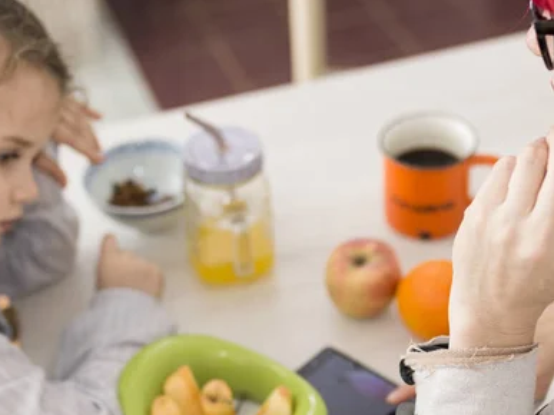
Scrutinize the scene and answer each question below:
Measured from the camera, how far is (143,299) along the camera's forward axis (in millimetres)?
1130

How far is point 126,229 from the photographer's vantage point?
130 centimetres

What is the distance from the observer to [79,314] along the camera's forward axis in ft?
3.91

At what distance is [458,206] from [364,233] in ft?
0.39

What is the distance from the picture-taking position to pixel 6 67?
1086 mm

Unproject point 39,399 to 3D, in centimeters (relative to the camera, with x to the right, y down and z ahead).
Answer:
(-23, 19, 99)

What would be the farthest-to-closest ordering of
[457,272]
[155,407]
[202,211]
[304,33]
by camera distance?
[304,33] > [202,211] > [155,407] > [457,272]

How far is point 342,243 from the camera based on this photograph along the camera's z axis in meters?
1.17

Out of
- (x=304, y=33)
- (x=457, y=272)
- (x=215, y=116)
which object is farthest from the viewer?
(x=304, y=33)

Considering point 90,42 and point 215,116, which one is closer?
point 215,116

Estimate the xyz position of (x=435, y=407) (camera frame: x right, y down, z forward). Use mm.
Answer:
(127, 160, 808)

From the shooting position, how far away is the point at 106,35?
306cm

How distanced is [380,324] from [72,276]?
0.39 m

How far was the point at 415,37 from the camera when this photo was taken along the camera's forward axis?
3.00 m

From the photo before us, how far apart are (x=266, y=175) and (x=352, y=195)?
0.12 meters

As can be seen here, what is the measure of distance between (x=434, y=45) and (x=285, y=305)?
1.95 metres

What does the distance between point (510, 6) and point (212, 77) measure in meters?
0.94

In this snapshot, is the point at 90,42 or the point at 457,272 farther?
the point at 90,42

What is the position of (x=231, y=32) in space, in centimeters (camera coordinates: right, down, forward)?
(-14, -52, 307)

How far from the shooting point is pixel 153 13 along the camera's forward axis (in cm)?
315

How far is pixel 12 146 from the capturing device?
1.10 meters

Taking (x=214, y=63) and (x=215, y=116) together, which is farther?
(x=214, y=63)

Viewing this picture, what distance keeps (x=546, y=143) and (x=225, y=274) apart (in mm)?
504
